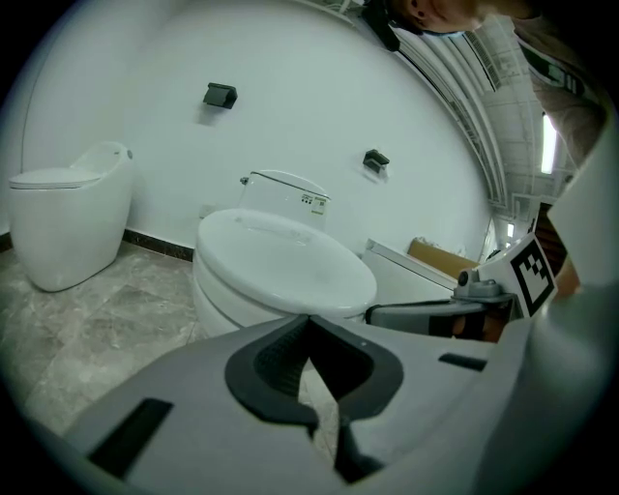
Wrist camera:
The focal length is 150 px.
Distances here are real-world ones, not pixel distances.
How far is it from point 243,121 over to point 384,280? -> Approximately 129.5 cm.
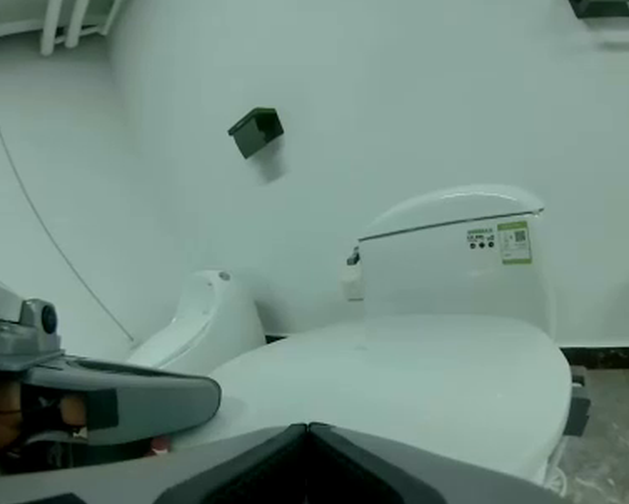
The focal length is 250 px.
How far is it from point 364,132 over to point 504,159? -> Approximately 41.1 cm.
